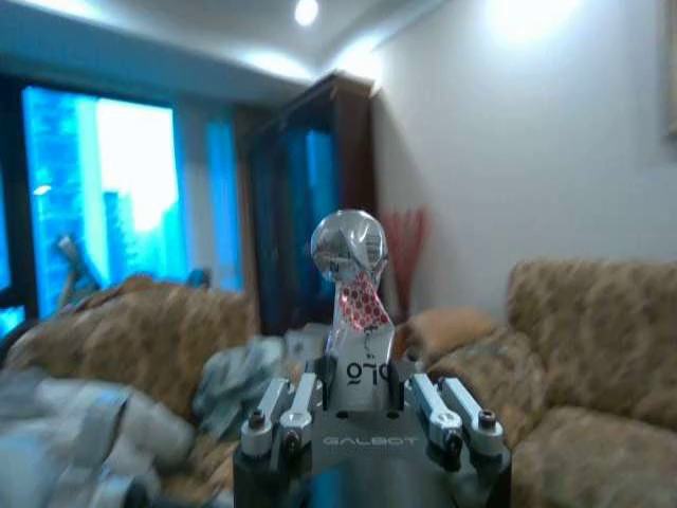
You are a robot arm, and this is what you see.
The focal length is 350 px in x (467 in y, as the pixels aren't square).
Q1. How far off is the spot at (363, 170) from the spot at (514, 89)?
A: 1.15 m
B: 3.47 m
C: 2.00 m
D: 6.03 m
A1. A

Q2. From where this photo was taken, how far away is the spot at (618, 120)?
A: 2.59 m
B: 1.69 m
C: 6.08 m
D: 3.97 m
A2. B

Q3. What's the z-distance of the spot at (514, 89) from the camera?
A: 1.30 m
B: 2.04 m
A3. B

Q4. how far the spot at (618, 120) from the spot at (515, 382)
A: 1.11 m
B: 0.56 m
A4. A

